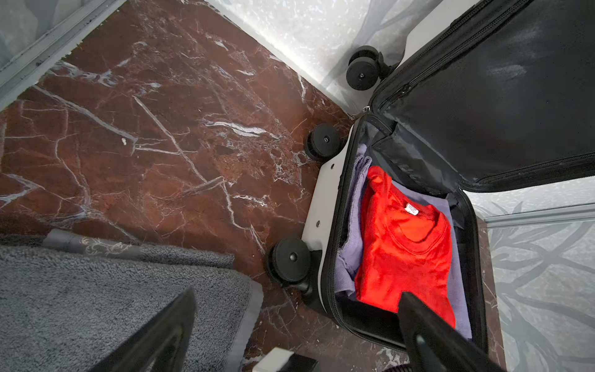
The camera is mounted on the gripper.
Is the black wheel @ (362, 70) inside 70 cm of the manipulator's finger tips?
yes
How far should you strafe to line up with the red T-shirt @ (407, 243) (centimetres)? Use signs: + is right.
20.7
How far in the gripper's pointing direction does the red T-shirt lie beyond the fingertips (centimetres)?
23.3
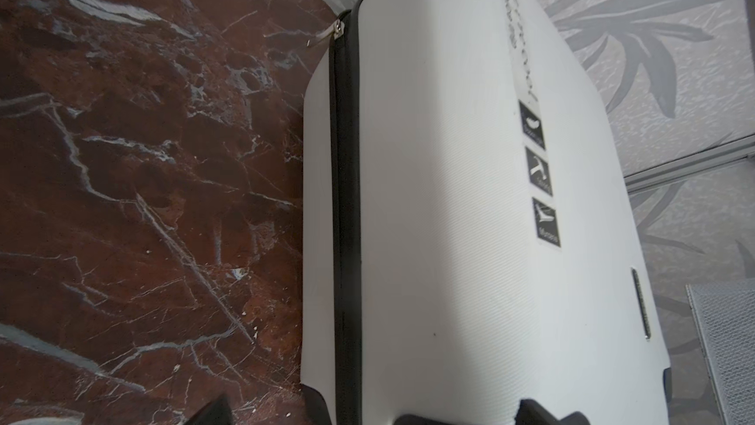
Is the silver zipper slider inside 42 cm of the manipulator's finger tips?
yes
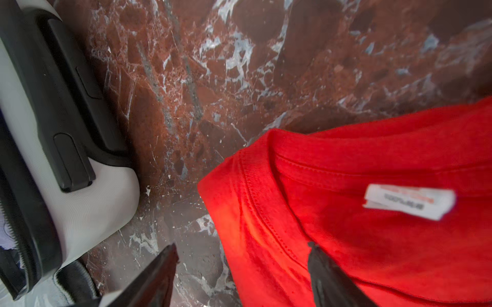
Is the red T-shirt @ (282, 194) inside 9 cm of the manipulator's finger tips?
yes
